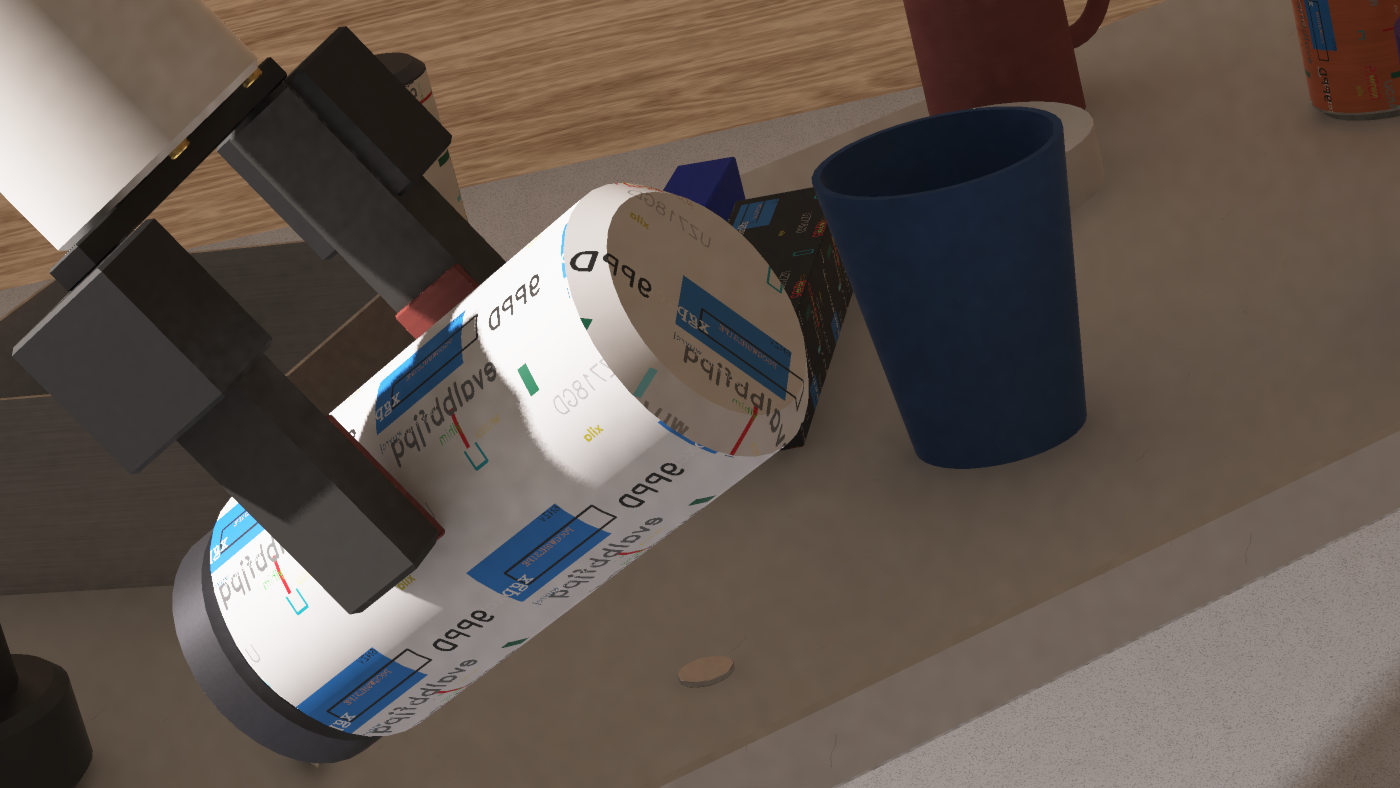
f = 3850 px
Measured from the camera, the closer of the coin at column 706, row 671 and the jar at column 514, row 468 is the jar.
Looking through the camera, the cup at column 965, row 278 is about 1.30 meters away.
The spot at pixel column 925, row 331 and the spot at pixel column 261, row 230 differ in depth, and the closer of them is the spot at pixel column 925, row 331.
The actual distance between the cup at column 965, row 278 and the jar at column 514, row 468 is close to 0.55 meters.
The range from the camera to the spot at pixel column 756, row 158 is 4.31 meters.
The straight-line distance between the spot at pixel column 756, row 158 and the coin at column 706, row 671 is 3.10 meters.
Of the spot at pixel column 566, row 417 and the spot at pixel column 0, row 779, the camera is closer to the spot at pixel column 566, row 417.
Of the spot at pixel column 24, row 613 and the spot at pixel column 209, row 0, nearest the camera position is the spot at pixel column 24, row 613.
